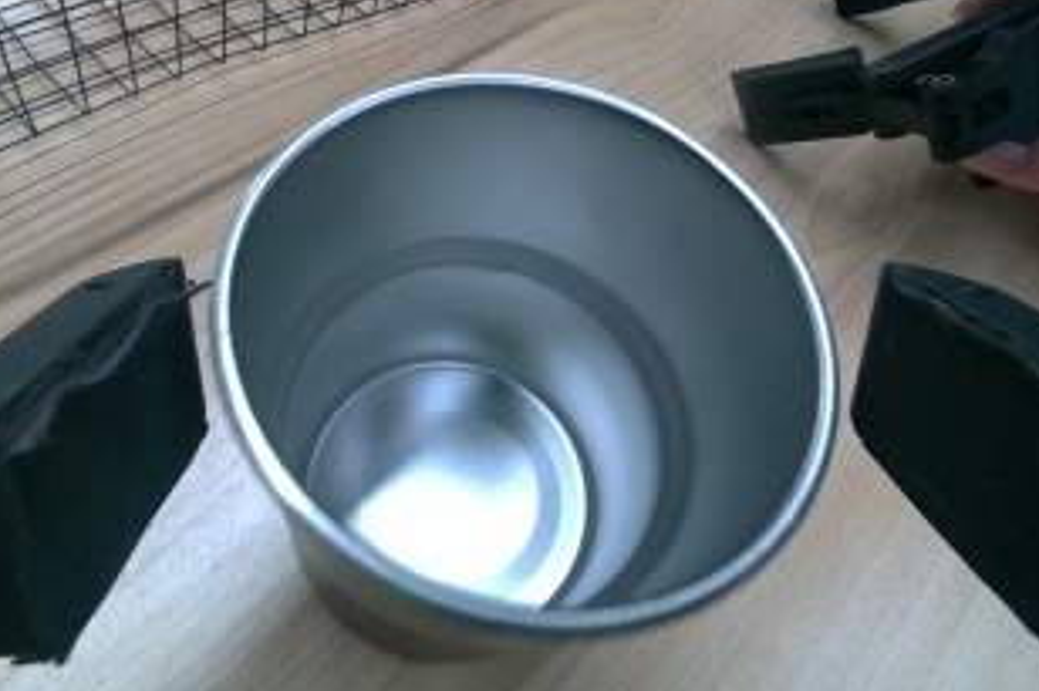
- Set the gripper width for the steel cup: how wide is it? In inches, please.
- 2.7 inches.
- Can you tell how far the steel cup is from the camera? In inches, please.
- 5.8 inches.
